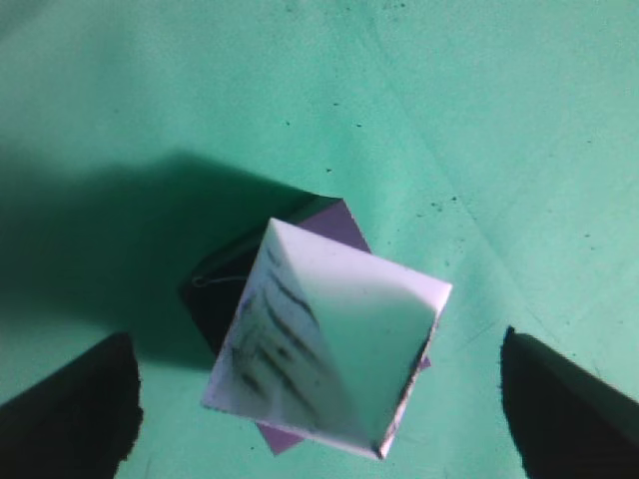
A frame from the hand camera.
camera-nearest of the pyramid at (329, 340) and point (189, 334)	the pyramid at (329, 340)
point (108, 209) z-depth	21.6cm
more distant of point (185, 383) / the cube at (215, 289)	point (185, 383)
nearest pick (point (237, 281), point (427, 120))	point (237, 281)
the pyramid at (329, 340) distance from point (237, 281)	4.9cm
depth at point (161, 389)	22.2cm
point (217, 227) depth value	22.1cm
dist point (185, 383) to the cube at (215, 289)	8.4cm
